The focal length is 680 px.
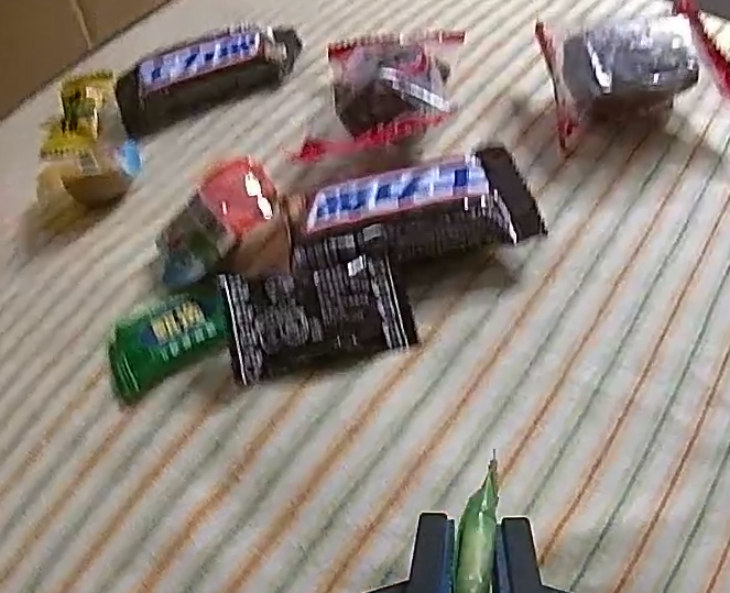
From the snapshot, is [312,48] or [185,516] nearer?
[185,516]

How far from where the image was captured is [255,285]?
0.185 m

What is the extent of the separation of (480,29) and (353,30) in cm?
5.8

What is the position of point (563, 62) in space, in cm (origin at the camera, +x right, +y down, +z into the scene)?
(6.7, -8.4, 22.3)

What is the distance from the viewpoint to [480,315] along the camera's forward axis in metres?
0.188

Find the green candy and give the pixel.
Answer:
(477, 551)

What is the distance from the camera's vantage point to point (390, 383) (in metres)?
0.177

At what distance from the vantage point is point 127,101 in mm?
270

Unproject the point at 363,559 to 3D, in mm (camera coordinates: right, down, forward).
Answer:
(-1, 60, 146)

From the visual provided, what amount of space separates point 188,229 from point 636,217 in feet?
0.462

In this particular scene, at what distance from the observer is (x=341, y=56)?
10.47 inches

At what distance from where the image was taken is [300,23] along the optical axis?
1.020ft

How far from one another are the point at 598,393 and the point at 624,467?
0.87 inches

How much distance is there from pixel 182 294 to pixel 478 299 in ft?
0.292

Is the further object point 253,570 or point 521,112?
point 521,112

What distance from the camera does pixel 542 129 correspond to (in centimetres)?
23.6

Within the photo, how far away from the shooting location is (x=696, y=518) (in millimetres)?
138

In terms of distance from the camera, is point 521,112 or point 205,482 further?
point 521,112
